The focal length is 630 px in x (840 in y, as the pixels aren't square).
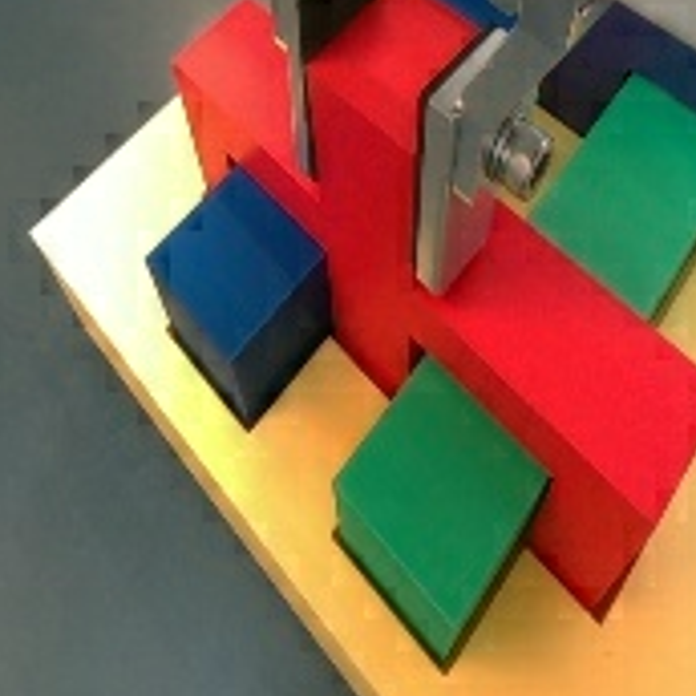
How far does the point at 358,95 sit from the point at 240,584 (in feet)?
0.466

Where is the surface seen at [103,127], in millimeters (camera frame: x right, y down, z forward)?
(-118, -80, 303)

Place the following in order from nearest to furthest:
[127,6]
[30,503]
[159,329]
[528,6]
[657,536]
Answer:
1. [528,6]
2. [657,536]
3. [159,329]
4. [30,503]
5. [127,6]

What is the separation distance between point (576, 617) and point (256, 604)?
0.353 feet

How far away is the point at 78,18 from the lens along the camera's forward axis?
0.333 metres

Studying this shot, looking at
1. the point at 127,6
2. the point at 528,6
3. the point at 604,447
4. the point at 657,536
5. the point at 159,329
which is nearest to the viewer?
the point at 528,6

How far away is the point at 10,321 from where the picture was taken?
0.265 metres

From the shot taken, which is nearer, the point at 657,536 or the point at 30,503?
the point at 657,536

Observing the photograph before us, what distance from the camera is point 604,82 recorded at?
0.202 m

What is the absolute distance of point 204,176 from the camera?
0.694 ft

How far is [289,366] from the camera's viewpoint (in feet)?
0.600

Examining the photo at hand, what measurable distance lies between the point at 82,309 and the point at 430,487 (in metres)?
0.132

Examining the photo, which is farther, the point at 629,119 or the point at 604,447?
the point at 629,119

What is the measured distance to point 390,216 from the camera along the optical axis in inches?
5.39

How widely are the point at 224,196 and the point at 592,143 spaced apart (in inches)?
4.21

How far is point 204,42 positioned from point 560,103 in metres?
0.123

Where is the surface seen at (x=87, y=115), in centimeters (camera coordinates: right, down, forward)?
(-12.8, -8.6, 30.7)

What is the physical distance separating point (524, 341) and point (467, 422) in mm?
21

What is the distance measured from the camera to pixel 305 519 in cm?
17.2

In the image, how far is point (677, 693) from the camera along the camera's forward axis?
15.1 cm

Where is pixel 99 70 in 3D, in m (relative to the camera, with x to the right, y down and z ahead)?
(-0.126, -0.106, 0.318)

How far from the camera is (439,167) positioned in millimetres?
114

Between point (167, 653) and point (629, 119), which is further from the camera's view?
point (167, 653)
